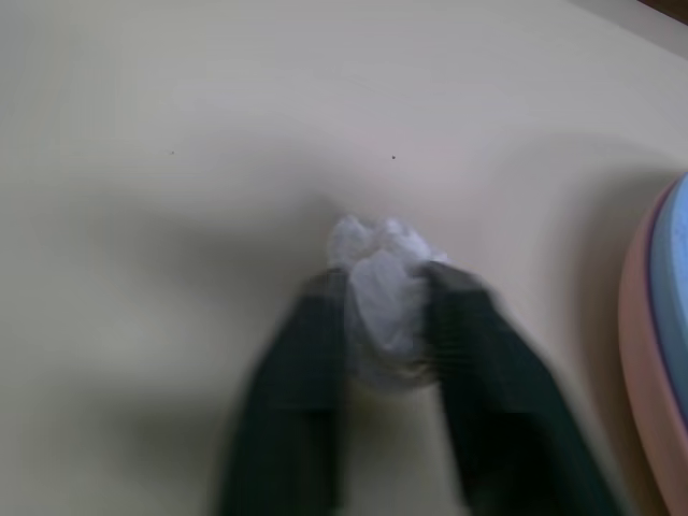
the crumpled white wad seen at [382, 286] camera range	3 inches
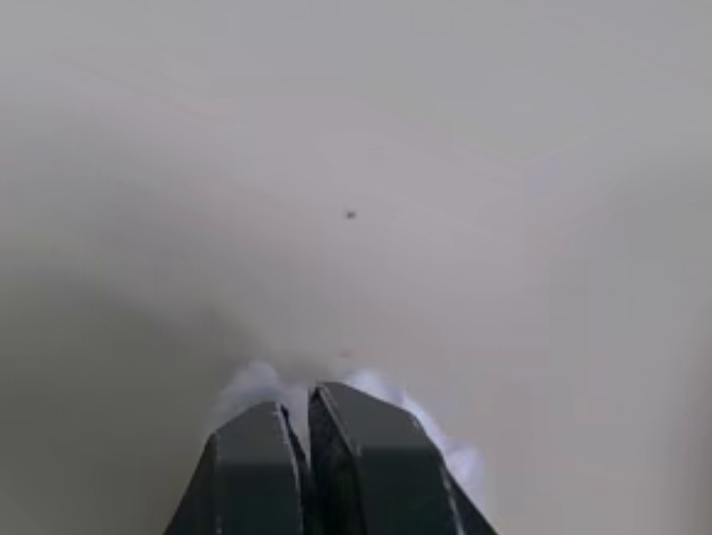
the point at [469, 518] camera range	3 inches
